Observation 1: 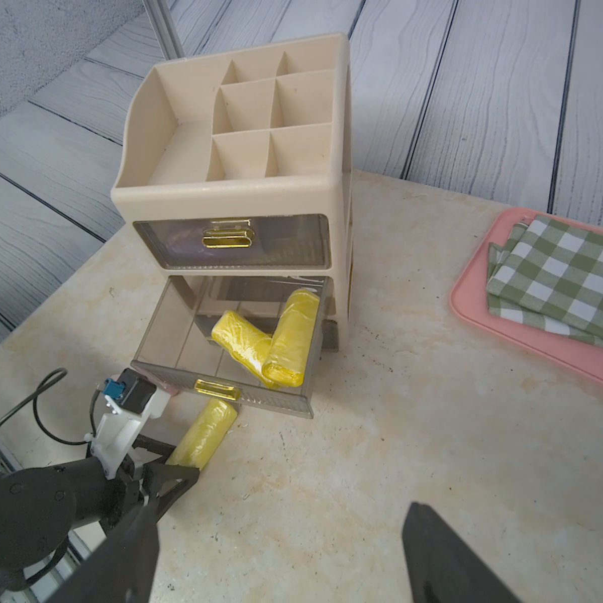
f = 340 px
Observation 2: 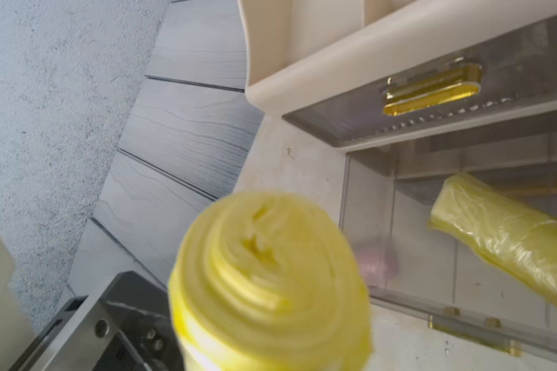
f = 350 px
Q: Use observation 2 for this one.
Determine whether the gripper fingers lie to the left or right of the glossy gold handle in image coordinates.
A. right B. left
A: B.
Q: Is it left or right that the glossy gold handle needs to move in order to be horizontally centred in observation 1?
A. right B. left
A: A.
